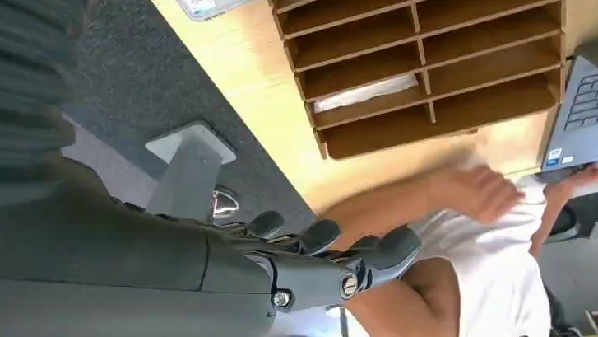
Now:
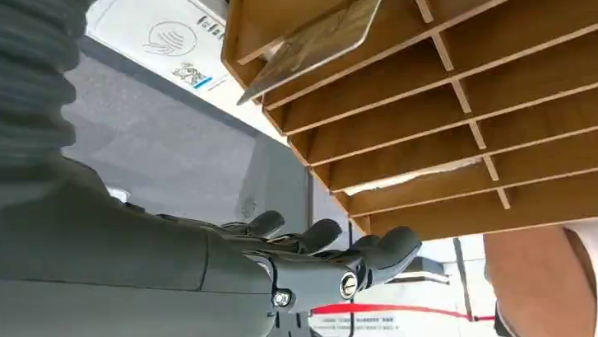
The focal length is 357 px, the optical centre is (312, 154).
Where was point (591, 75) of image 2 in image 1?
[488, 10]
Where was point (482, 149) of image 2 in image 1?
[423, 64]
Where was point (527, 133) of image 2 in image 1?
[451, 53]
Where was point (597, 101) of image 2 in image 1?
[489, 36]
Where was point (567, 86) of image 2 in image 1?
[476, 15]
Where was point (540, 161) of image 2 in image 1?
[456, 80]
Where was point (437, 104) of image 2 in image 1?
[397, 28]
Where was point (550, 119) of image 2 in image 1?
[464, 46]
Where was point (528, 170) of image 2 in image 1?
[449, 85]
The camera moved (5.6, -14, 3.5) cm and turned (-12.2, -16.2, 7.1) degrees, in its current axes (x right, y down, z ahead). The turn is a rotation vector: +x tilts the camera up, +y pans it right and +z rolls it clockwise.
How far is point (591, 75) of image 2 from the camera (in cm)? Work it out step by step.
In image 1: (488, 10)
Lens distortion: small
Corrected for the turn = (488, 10) rotated by (12.2, 16.2, -7.1) degrees = (646, -175)
Shift in y = -175 − 75 = -250 px
Pixels from centre = -175 − 154 = -329 px
Depth = (focal length × move down − pixels from centre × move ahead) / shift = (357 × (-14) − (-329) × 3.5) / (-250) = (-4998 − (-1151.5)) / (-250) = -3846.5 / (-250) = 15.4 cm
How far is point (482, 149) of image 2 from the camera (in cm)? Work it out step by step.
In image 1: (423, 64)
Lens distortion: small
Corrected for the turn = (423, 64) rotated by (12.2, 16.2, -7.1) degrees = (545, -68)
Shift in y = -68 − 149 = -217 px
Pixels from centre = -68 − 154 = -222 px
Depth = (focal length × move down − pixels from centre × move ahead) / shift = (357 × (-14) − (-222) × 3.5) / (-217) = (-4998 − (-777)) / (-217) = -4221 / (-217) = 19.5 cm
